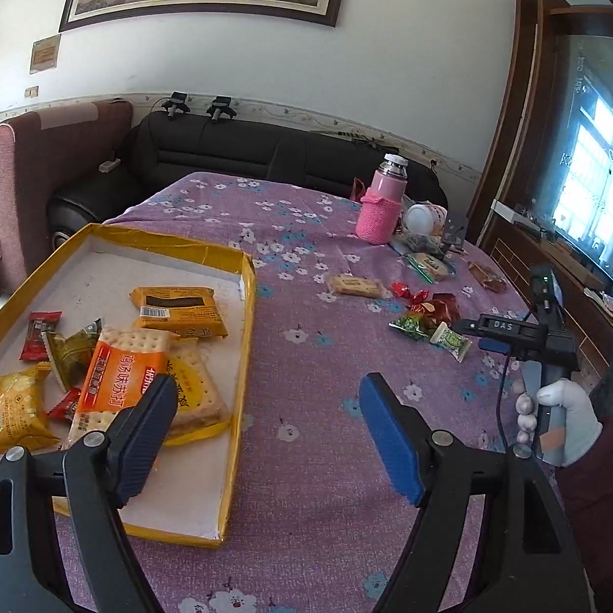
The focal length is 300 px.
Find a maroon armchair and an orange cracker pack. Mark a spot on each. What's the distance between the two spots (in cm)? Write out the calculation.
Maroon armchair: pixel (41, 149), depth ≈ 90.6 cm
Orange cracker pack: pixel (185, 310), depth ≈ 28.6 cm
Difference in the image plane ≈ 109.5 cm
Depth difference = 90.6 - 28.6 = 62.0 cm
Straight-line distance = √(difference in the image plane² + depth difference²) = √(109.5² + 62.0²) = 125.8 cm
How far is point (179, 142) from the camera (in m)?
1.42
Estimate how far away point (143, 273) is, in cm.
35.0
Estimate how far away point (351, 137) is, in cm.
157.4
